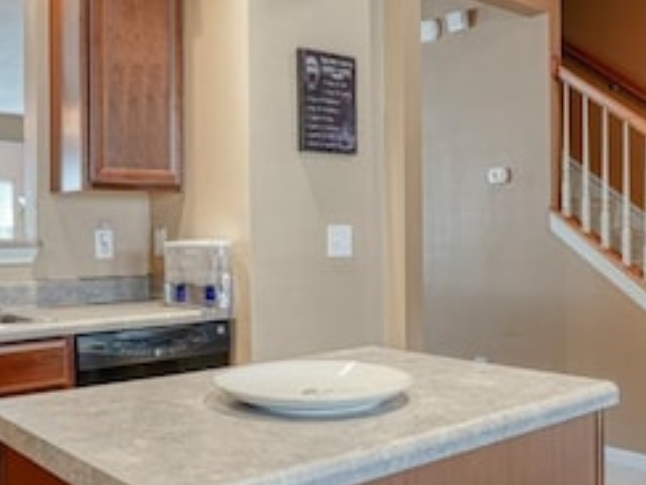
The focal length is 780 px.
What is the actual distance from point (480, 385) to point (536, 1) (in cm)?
354

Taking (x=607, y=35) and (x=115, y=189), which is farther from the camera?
(x=607, y=35)

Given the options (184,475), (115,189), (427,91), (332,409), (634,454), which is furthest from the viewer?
(427,91)

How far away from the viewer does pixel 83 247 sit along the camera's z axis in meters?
3.11

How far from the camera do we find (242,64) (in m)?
2.81

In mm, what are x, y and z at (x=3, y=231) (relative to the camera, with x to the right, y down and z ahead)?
(-1317, -46, 3158)

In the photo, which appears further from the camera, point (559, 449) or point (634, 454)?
point (634, 454)

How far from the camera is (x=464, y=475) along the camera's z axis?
3.71 feet

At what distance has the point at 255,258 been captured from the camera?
2816 millimetres

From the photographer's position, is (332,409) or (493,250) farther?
(493,250)

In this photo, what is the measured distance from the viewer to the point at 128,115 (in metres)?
2.92

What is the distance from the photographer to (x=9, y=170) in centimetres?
318

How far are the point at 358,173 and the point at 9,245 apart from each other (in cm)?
139

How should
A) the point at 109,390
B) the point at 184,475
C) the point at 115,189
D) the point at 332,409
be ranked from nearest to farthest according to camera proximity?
1. the point at 184,475
2. the point at 332,409
3. the point at 109,390
4. the point at 115,189

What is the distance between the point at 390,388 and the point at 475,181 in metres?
3.66

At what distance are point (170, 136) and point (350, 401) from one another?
2.10 meters

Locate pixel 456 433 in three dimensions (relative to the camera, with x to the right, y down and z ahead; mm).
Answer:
(184, 264, 1101)

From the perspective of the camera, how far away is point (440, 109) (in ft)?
16.2

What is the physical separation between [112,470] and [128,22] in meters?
2.32

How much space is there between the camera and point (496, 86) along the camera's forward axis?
467cm

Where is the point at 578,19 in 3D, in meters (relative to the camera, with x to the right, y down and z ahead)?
(1.72, -1.51, 5.34)

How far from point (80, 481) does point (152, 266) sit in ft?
7.86

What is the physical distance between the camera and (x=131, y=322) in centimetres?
259
